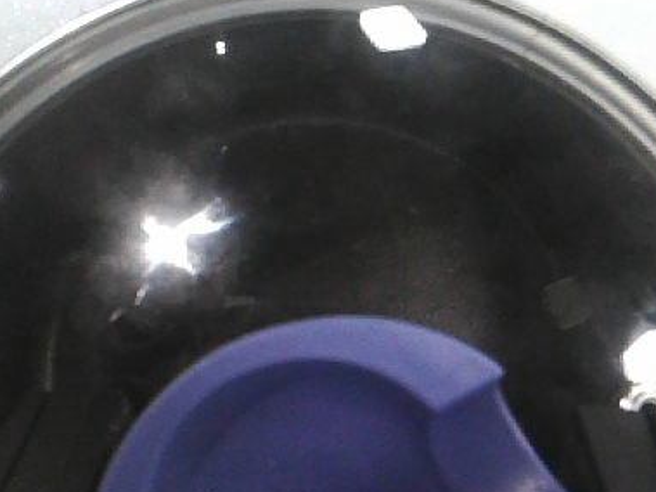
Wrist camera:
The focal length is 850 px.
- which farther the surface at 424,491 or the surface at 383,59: The surface at 383,59.
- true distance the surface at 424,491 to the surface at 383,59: 9 cm.
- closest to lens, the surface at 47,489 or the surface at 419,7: The surface at 47,489.
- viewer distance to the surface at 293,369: 10 cm.
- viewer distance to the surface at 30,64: 15 cm.
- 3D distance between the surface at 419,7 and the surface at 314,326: 7 cm.
